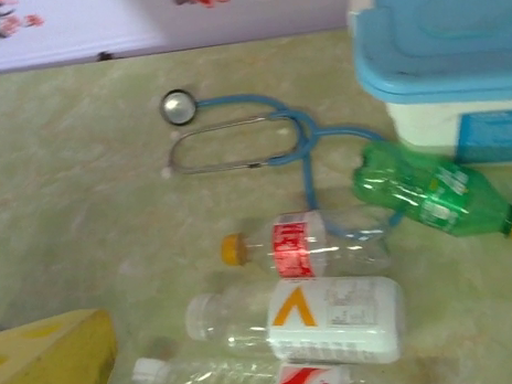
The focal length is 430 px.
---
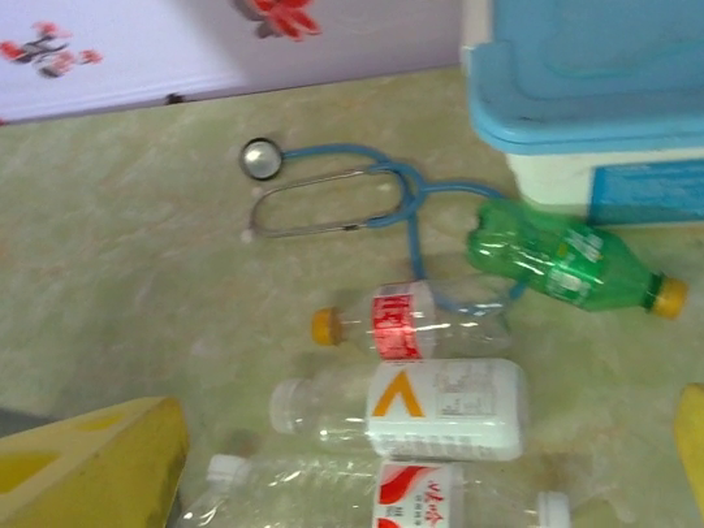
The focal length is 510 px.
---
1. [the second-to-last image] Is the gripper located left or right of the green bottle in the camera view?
left
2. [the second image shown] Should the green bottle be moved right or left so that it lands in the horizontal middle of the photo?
left
